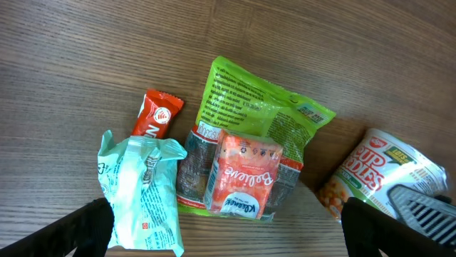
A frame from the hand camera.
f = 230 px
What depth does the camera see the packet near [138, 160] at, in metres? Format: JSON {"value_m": 0.177}
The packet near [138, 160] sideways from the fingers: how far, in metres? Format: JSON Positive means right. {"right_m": -0.069}
